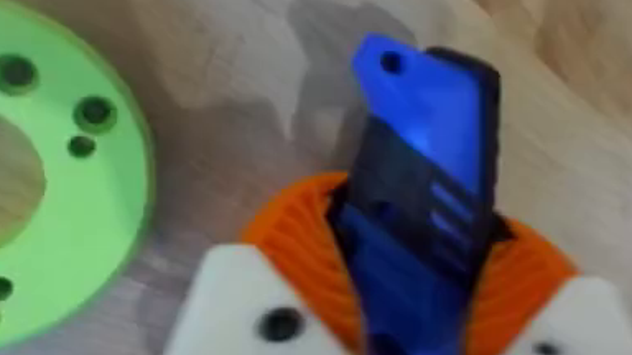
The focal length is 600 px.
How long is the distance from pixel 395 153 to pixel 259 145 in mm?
44

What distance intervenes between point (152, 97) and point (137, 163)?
0.97 inches

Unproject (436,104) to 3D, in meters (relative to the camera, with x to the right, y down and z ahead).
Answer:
(0.035, -0.021, 0.173)

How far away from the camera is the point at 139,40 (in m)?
0.17

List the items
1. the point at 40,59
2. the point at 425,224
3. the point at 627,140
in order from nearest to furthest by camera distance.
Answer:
the point at 40,59 → the point at 425,224 → the point at 627,140

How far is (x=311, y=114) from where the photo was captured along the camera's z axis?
19.5 cm

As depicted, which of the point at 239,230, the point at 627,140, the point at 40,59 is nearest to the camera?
the point at 40,59

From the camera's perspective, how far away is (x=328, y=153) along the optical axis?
0.20m

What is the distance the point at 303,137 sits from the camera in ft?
0.64

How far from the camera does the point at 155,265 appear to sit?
0.623 ft

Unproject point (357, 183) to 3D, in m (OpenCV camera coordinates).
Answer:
(0.013, 0.002, 0.179)

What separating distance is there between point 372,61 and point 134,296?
0.10m

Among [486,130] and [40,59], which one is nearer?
[40,59]

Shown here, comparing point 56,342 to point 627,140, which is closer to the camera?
point 56,342

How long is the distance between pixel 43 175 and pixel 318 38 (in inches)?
3.40

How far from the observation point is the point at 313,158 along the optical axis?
19.9 centimetres

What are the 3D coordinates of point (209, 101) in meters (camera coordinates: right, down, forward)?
(-0.031, -0.023, 0.184)

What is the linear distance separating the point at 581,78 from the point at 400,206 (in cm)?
10.8

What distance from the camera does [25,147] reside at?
171mm

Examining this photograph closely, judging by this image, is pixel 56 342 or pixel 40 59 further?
pixel 56 342

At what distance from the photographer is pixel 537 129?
0.743 ft

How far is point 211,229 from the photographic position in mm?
193

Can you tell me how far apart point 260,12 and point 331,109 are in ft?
0.12
